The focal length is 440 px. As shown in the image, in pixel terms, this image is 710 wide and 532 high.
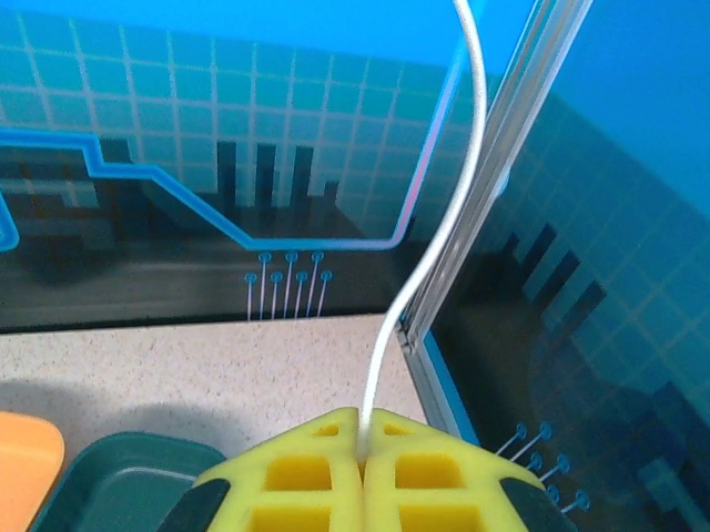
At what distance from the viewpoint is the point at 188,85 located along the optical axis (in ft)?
1.370

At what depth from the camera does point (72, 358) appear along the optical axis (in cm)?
56.6

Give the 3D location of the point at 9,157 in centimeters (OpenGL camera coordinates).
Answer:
(-34.4, 11.2, -42.6)

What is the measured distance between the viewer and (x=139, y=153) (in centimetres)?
45.4

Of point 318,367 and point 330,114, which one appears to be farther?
point 318,367

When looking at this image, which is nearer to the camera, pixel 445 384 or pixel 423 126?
pixel 423 126

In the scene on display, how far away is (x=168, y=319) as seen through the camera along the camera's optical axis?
2.077 feet

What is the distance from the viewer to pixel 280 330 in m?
0.666

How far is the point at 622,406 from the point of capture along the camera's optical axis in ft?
1.268

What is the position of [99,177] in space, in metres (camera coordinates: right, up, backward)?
(-0.276, 0.099, -0.462)

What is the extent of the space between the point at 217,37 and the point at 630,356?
1.535 feet

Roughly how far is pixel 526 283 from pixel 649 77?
23.5 cm

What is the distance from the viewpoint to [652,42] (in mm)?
353

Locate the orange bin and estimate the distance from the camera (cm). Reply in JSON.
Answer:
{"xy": [18, 467], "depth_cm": 46.3}

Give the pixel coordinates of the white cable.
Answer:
[480,133]

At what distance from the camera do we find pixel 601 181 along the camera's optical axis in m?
0.402

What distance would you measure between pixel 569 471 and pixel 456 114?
0.408 meters

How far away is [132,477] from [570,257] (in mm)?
527

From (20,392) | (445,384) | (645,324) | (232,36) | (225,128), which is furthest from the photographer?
(445,384)
